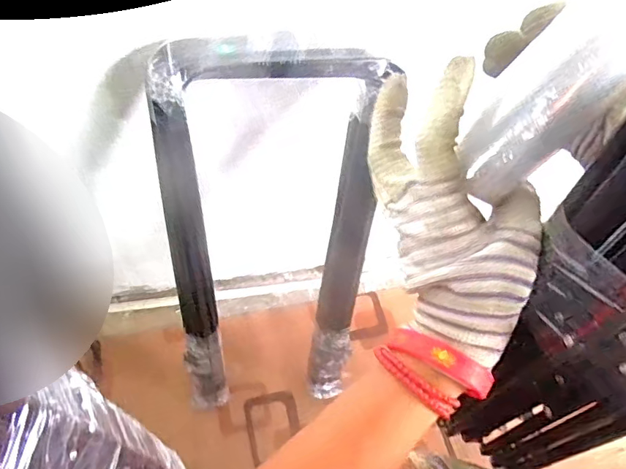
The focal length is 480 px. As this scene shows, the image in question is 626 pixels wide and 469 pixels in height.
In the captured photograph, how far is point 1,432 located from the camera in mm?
162

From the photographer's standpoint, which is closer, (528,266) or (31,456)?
(31,456)

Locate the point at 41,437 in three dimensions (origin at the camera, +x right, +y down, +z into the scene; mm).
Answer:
(-107, 80, 183)

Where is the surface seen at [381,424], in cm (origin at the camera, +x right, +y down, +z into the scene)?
(3.6, 10.2, 25.8)

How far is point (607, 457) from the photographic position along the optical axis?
1.33m

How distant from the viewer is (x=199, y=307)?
946 mm

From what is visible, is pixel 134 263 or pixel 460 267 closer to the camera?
pixel 460 267

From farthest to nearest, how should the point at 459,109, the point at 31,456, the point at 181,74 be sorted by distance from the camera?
1. the point at 181,74
2. the point at 459,109
3. the point at 31,456

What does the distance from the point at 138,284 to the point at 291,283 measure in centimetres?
43.8

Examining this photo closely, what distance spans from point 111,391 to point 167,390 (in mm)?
144

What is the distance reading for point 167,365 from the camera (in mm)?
1240

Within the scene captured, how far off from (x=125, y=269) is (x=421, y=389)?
3.692 ft

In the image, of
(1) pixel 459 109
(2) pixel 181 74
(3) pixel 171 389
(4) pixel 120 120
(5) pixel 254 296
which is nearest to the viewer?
(1) pixel 459 109

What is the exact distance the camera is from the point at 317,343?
1.12m

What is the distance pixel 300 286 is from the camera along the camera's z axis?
1436mm

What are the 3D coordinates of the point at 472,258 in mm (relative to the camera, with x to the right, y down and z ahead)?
(79, 12, 242)

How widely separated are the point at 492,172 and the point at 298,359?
47.61 inches

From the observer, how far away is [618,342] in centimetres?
23.6

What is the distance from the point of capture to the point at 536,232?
0.24 metres

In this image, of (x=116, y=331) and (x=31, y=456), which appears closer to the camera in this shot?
(x=31, y=456)

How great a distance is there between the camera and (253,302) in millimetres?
1361

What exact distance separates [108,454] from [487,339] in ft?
0.68
